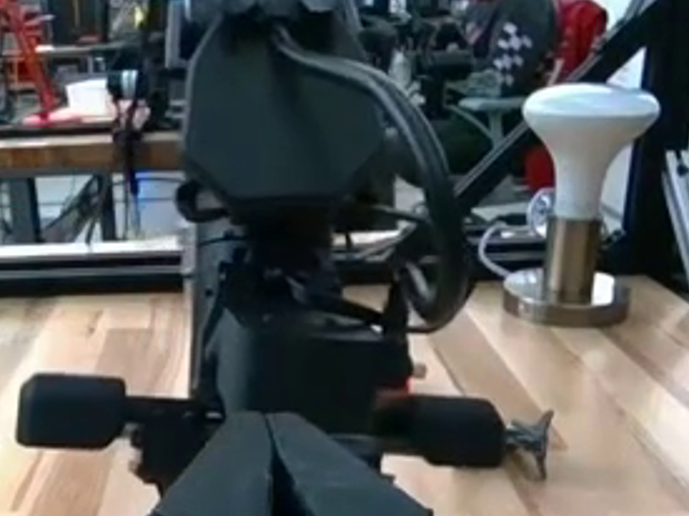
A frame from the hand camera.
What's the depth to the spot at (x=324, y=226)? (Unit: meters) 0.317 metres
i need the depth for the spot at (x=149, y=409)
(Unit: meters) 0.298 metres
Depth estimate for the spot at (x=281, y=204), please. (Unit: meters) 0.261 metres
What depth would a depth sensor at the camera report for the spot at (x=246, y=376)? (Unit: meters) 0.267 metres
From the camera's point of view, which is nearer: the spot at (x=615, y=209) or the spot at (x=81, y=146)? the spot at (x=615, y=209)
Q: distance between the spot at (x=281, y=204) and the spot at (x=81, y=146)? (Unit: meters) 1.777 metres
